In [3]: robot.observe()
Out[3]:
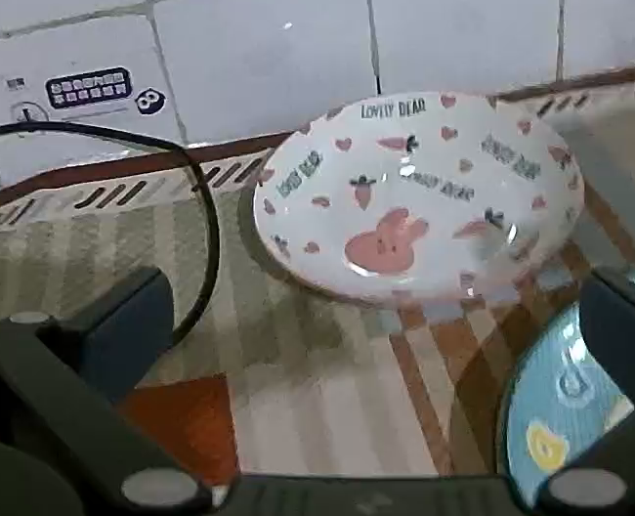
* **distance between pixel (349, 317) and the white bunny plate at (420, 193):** 10.8 cm
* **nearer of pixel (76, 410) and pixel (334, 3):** Pixel (76, 410)
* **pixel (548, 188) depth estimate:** 43.9 cm
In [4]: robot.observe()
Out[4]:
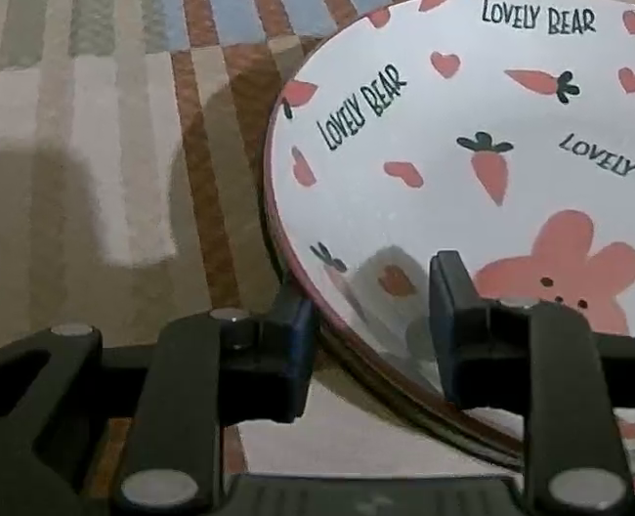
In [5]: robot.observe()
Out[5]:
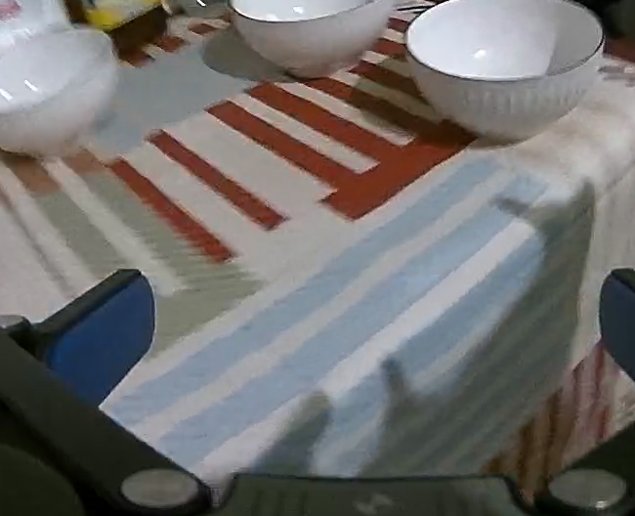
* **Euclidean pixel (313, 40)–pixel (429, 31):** 8.0 cm
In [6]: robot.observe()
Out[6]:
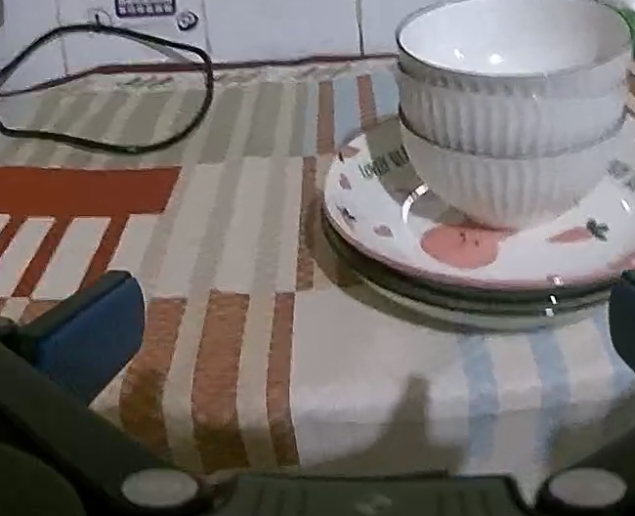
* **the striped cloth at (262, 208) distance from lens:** 46.4 cm
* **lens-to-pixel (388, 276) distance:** 33.2 cm
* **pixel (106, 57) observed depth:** 70.1 cm
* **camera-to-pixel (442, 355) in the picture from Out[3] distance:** 38.1 cm
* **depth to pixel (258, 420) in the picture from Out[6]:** 32.4 cm
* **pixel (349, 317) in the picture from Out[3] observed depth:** 41.0 cm
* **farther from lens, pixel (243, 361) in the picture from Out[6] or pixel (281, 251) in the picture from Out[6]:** Pixel (281, 251) in the picture from Out[6]
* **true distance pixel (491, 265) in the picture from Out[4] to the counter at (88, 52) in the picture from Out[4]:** 20.2 cm
